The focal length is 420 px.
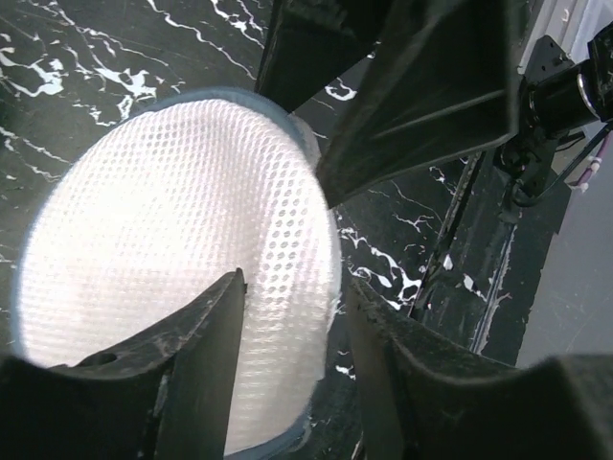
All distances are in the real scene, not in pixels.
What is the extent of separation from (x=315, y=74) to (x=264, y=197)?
79 mm

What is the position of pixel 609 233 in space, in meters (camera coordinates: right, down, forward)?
(0.364, 0.004, 0.498)

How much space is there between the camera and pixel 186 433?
0.082 metres

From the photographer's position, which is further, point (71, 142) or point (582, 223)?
point (582, 223)

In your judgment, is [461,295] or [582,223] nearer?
[461,295]

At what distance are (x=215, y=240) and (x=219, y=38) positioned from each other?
0.684 ft

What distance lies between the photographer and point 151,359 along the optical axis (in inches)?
2.93

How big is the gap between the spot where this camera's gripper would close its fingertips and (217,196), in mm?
54

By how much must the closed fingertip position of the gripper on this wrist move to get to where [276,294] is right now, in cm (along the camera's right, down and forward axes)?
(-0.6, 0.3, 0.1)

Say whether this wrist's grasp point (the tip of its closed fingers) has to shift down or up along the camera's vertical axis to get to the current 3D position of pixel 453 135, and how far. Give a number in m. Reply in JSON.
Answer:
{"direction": "up", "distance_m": 0.057}

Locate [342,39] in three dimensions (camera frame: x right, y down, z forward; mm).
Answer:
(17, -90, 197)

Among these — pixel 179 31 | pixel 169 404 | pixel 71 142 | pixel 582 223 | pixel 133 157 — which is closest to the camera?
pixel 169 404

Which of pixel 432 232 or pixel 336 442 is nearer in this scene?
pixel 336 442

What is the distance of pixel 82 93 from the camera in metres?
0.265

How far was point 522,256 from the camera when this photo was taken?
0.423 meters

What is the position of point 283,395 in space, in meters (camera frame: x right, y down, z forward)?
(-0.008, 0.058, 0.145)

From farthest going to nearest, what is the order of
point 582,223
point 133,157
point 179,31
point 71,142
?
point 582,223, point 179,31, point 71,142, point 133,157

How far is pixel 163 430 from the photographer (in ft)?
0.226

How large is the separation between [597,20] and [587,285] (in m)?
0.367

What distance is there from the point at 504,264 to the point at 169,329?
1.278 ft

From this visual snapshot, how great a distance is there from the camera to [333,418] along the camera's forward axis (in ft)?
1.008

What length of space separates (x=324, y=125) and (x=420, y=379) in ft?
0.988

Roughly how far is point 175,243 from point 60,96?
15.8cm

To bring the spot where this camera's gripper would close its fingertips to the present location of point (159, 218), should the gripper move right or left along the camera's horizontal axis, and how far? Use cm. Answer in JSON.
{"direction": "left", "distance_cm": 6.0}

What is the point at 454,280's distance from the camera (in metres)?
0.380

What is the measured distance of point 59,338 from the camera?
0.551 feet

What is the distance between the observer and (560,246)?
45.2 centimetres
